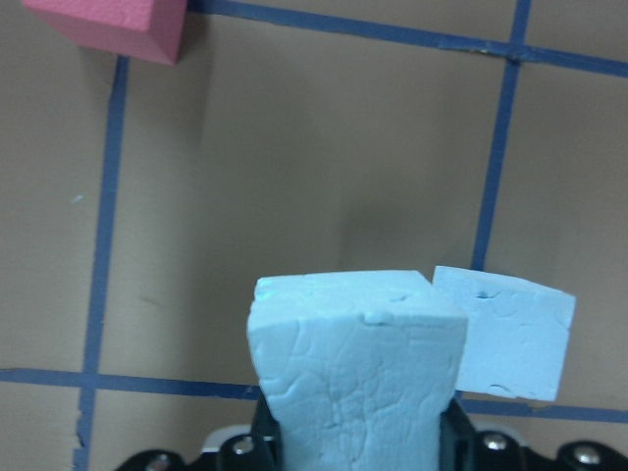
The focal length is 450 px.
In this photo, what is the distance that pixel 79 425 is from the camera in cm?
29.0

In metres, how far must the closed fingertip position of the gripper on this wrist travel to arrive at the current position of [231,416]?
0.17

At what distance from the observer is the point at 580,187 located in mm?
305

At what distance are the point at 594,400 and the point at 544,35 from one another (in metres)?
0.25

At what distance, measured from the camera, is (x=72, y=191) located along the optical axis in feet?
0.91

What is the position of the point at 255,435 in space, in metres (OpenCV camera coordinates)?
(-0.015, 0.050, 0.114)

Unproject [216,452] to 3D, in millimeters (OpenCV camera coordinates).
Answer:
(-24, 52, 110)

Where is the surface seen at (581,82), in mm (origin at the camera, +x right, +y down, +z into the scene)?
(174, -102, 298)

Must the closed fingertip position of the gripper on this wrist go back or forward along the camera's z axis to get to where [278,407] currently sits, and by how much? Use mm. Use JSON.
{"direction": "back", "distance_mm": 34}

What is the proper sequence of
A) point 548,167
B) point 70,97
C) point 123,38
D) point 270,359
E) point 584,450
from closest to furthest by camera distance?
point 584,450
point 270,359
point 123,38
point 70,97
point 548,167

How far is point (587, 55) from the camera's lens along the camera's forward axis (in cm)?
29.6

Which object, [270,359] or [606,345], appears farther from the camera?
[606,345]

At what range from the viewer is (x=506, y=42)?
291 millimetres

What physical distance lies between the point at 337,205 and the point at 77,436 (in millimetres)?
223

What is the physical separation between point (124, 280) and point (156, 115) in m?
0.10

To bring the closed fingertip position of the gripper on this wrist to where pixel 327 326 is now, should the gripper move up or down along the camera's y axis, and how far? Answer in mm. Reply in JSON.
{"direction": "up", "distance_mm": 33}

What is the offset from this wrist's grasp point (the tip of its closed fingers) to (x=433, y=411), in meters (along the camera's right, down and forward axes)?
(0.020, -0.008, -0.032)

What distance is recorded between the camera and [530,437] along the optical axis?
31.9 cm

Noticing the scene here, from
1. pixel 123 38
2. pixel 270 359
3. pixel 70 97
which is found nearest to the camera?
pixel 270 359

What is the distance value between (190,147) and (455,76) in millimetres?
173

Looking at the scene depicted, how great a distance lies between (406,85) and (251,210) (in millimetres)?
126

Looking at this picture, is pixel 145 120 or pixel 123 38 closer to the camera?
pixel 123 38

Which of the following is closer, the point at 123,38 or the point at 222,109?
the point at 123,38

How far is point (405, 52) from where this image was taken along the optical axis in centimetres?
28.7

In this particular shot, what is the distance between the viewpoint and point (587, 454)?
0.330ft

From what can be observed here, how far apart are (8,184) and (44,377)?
12.1 cm

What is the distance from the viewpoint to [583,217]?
0.31 metres
